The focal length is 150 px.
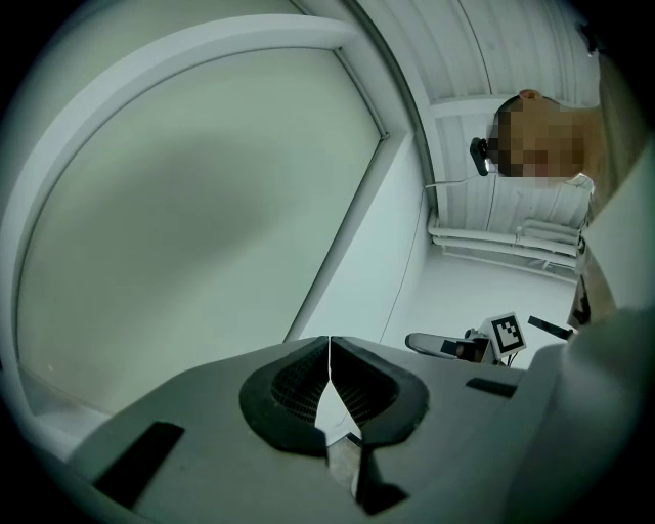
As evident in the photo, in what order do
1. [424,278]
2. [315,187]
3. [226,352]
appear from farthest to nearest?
1. [424,278]
2. [315,187]
3. [226,352]

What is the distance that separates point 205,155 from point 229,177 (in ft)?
0.342

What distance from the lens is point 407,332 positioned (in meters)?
1.609

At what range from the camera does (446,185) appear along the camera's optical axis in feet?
4.086

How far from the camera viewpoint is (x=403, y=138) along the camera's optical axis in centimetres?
92.9

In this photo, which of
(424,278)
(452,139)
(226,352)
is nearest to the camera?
(226,352)

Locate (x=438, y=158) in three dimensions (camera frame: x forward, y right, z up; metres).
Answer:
(1.063, 0.967, 0.929)

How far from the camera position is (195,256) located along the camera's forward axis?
353 mm

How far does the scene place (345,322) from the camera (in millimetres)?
724

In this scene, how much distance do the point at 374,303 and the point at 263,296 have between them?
2.147 feet

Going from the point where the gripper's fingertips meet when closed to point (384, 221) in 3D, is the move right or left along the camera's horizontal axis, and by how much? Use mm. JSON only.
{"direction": "right", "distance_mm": 300}

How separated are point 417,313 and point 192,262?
2.034 meters

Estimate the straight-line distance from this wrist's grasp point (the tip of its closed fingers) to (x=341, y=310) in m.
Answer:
0.599

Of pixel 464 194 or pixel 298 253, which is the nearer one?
pixel 298 253

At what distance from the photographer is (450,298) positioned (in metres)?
1.532

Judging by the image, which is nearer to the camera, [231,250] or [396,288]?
[231,250]

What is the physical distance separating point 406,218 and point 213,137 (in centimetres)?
122.9

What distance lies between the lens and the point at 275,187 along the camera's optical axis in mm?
515

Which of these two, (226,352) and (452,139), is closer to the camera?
(226,352)

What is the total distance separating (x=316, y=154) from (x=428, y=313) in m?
1.908

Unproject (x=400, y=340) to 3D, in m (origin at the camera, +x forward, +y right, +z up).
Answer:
(1.565, 0.800, -0.901)

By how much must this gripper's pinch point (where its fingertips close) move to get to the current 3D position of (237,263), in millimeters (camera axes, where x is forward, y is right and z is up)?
(336, -300, 47)

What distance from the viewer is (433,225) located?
1.650 metres

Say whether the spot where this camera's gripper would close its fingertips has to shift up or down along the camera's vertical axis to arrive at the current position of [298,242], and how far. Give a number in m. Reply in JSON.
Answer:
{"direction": "up", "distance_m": 0.132}

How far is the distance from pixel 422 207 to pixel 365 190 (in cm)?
103.8

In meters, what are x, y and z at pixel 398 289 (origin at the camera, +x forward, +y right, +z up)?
(1.201, 0.560, -0.227)

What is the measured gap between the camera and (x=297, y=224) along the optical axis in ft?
1.974
